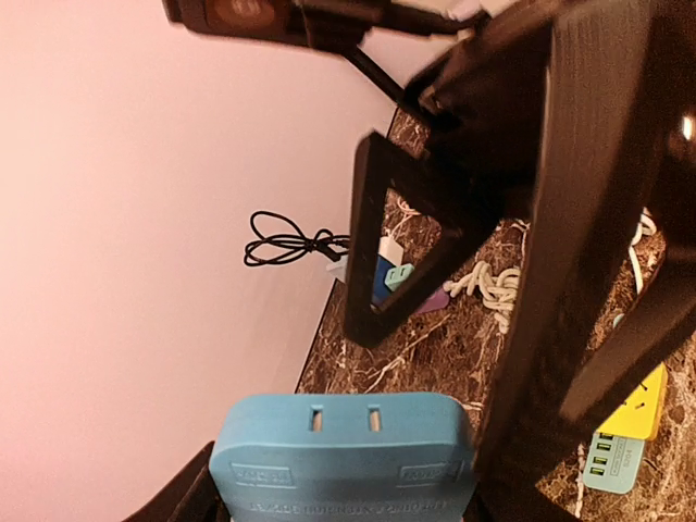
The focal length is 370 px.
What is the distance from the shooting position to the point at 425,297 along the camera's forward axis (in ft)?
0.481

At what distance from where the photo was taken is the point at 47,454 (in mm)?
407

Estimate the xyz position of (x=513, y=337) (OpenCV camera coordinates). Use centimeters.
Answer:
(2.8, 1.2, 5.5)

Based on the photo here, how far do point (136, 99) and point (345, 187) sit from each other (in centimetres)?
45.7

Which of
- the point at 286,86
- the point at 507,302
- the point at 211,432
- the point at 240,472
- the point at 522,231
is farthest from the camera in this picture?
the point at 286,86

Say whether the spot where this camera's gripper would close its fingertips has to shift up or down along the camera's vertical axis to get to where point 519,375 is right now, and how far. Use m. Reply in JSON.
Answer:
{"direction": "up", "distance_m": 0.036}

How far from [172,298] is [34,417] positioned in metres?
0.311

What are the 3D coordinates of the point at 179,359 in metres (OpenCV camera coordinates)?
(-0.262, 0.159, 0.563)

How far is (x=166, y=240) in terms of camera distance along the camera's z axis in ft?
1.860

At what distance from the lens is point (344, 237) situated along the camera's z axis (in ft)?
1.537

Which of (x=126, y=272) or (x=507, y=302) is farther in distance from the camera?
(x=126, y=272)

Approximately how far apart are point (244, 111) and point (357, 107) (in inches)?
11.50

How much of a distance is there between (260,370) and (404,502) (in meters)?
0.608

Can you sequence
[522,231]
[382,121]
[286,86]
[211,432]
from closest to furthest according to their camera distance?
[522,231] → [211,432] → [286,86] → [382,121]

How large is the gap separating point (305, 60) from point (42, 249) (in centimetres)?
65.0

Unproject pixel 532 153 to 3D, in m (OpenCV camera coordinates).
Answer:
(0.059, -0.033, 0.100)

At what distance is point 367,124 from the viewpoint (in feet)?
2.764

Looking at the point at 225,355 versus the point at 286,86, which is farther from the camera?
the point at 286,86

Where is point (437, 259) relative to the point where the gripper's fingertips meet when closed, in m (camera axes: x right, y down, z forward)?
(0.037, -0.055, 0.054)

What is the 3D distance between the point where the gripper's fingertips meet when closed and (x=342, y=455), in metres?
0.029

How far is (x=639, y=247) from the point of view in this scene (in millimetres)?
304

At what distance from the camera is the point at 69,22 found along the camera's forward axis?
44.7 centimetres

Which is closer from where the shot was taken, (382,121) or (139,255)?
(139,255)

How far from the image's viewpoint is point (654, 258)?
0.939 ft

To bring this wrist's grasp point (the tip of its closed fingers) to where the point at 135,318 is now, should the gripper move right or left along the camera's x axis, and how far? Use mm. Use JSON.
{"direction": "left", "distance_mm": 325}

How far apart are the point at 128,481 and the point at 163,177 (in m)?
0.517

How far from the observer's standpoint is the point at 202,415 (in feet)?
1.881
